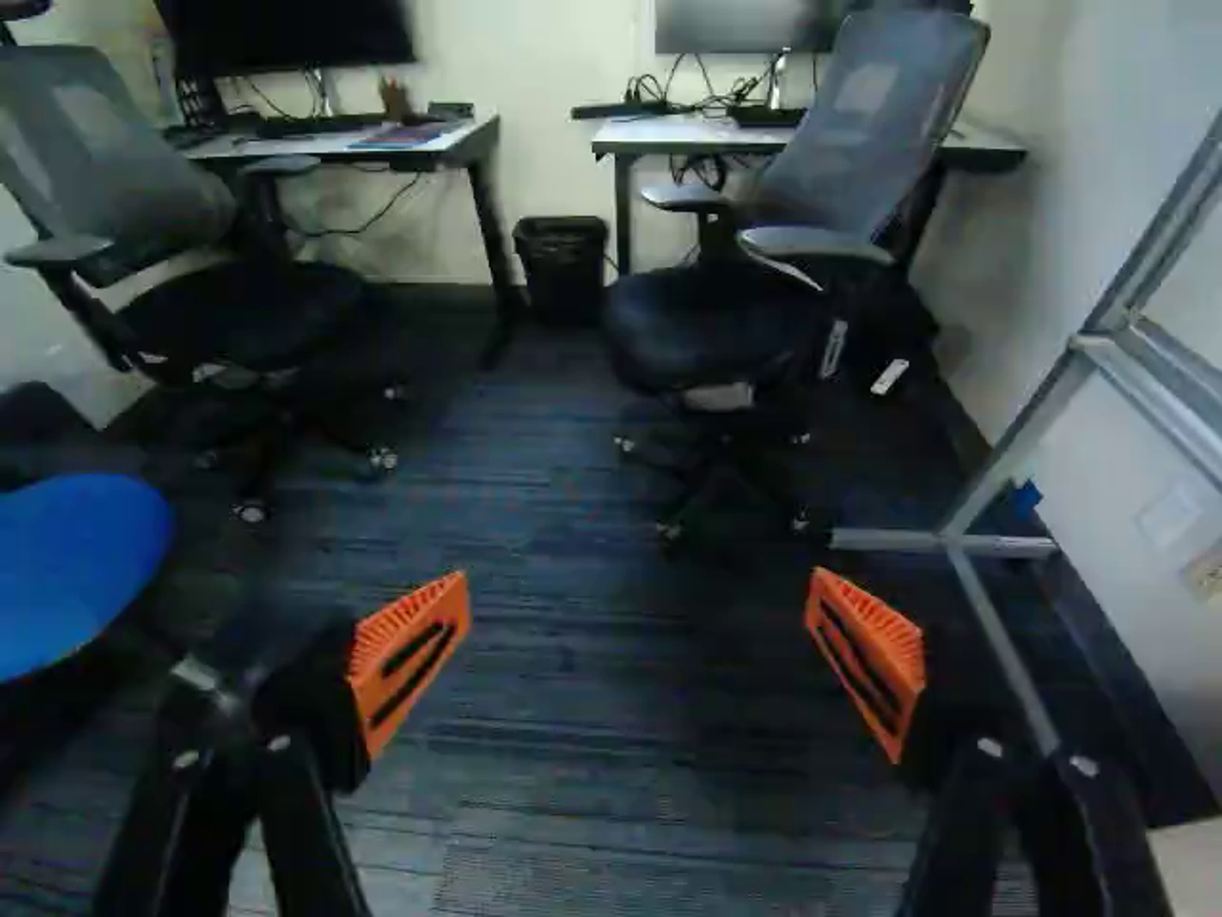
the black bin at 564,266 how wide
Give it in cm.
32.2 cm
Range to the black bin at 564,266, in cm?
183.7 cm
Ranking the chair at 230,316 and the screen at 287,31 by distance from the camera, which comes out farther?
the screen
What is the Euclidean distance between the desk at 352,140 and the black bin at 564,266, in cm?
77.2 cm
